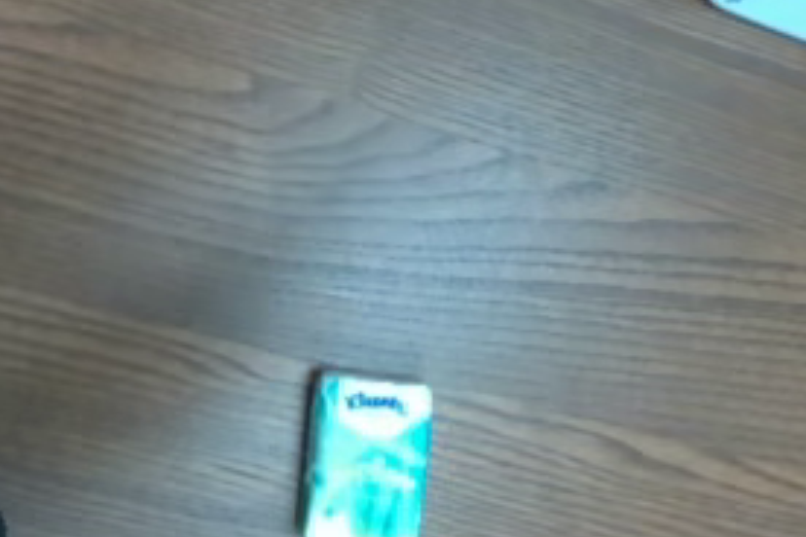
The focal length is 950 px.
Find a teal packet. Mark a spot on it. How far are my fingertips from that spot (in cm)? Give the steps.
Where the fingertips would meet: pixel (451, 523), depth: about 9.5 cm
Teal packet: pixel (369, 450), depth: about 41.8 cm
Forward = object depth - fingertip depth = 41.8 - 9.5 = 32.3 cm
Right of the fingertips: about -3.9 cm
Down from the fingertips: about 8.2 cm
Straight-line distance = sqrt(forward^2 + right^2 + down^2) = sqrt(32.3^2 + (-3.9)^2 + 8.2^2) = 33.6 cm
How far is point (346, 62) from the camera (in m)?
0.46
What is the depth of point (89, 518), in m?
0.41
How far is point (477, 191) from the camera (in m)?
0.47
